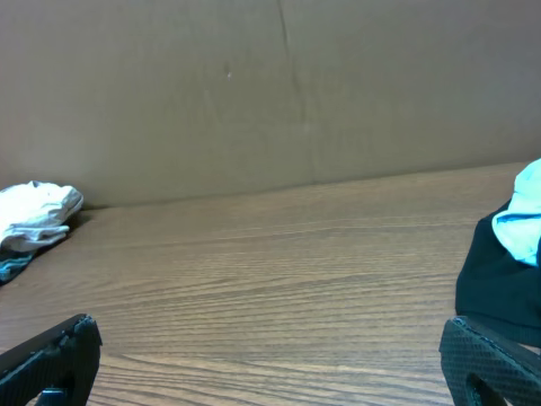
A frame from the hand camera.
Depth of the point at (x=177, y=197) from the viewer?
That's 734 mm.
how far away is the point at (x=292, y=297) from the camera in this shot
394 mm or so.
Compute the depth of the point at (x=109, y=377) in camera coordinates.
The depth is 352 mm.
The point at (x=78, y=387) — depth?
Around 85 mm.
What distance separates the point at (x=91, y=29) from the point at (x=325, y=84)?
My estimate is 382 mm.
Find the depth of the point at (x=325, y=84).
Roughly 551 mm.
